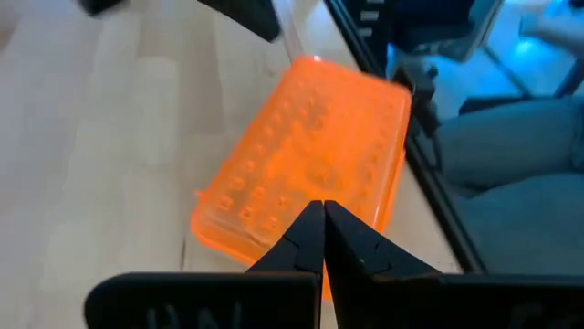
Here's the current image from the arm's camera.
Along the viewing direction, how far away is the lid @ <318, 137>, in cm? That's 24.2 cm.
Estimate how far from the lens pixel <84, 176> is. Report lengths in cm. 27.0 cm or so.
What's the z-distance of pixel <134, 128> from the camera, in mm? Pixel <134, 128> sits about 306 mm away.
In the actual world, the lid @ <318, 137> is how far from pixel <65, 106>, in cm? I get 27.6 cm.
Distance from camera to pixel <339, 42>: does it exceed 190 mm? yes
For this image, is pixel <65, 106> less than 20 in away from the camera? yes
